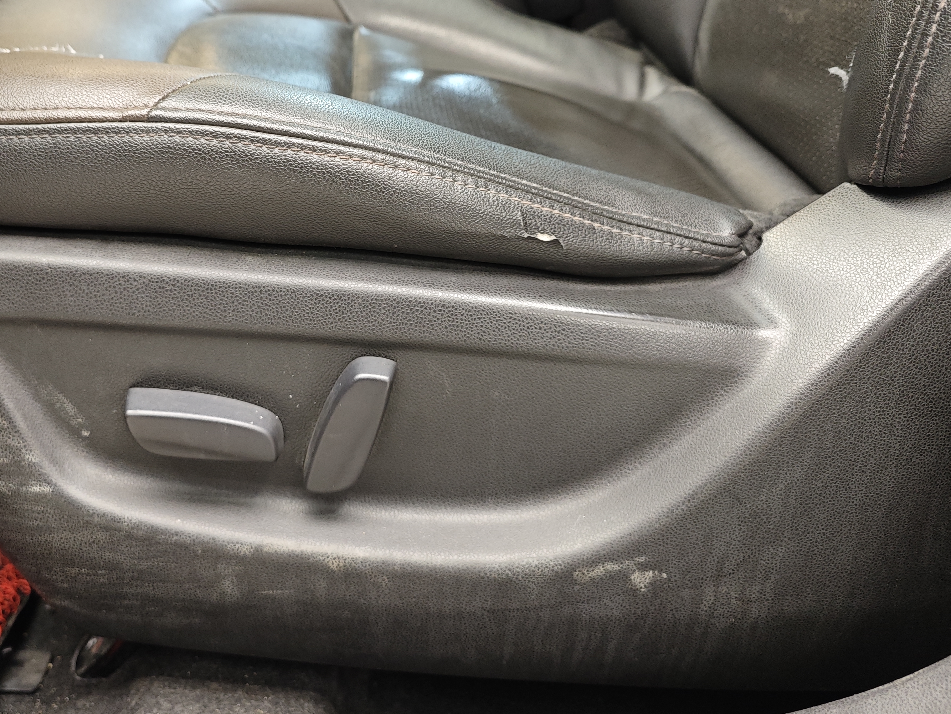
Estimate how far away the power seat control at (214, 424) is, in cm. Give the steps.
Endpoints: (125, 416), (283, 434)
Real size ≈ 9.3 cm
Size in the image = √((283 − 125)² + (434 − 416)²) = 159 px
Focal length ≈ 970 px
Distance from the camera = focal length × real size ÷ size in the image = 970 × 9.3 ÷ 159 = 56.7 cm
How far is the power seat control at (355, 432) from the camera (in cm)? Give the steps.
Endpoints: (374, 356), (322, 493)
Real size ≈ 8.6 cm
Size in the image = √((374 − 322)² + (493 − 356)²) = 147 px
Distance from the camera = focal length × real size ÷ size in the image = 970 × 8.6 ÷ 147 = 56.7 cm
